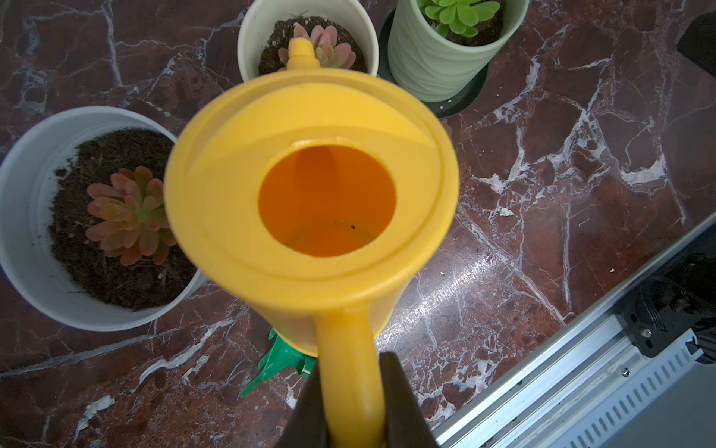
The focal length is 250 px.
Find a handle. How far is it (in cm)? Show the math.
Position in the image: (351, 385)
Endpoints: (320, 383), (380, 375)
Span in the image = sqrt((380 - 320)^2 + (383 - 375)^2) = 61 px
True span: about 1.4 cm
Depth = focal length * true span / span in the image = 250 * 1.4 / 61 = 5.7 cm
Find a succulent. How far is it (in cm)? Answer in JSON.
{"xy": [132, 234], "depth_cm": 16.6}
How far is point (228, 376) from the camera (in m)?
0.276
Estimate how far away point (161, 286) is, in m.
0.183
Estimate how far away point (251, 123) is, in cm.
7.9
